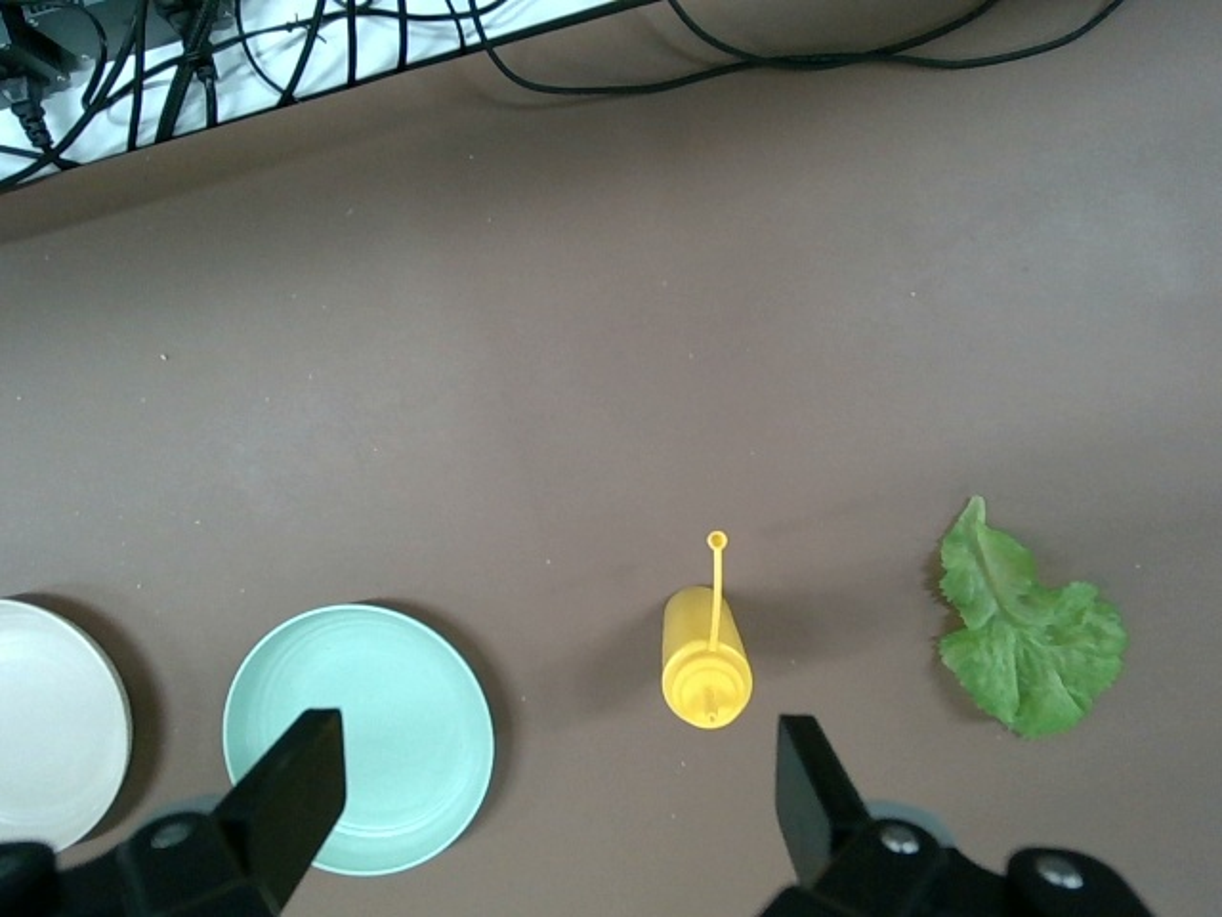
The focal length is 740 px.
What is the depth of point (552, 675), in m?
0.54
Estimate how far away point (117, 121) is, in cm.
54.4
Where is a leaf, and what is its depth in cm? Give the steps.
Location: (1037, 650)
Edge pixels: (944, 573), (1099, 695)
Size in the image = sqrt((1099 - 944)^2 + (695 - 573)^2) = 197 px
True size ≈ 13.9 cm
Distance = focal length * true size / size in the image = 740 * 13.9 / 197 = 52.2 cm
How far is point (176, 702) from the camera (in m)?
0.56
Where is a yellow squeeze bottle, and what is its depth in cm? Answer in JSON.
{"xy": [707, 669], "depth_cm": 38.4}
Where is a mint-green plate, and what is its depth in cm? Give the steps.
Location: (417, 721)
Edge pixels: (267, 636), (461, 834)
Size in the image = sqrt((461 - 267)^2 + (834 - 636)^2) = 277 px
True size ≈ 19.9 cm
Distance = focal length * true size / size in the image = 740 * 19.9 / 277 = 53.2 cm
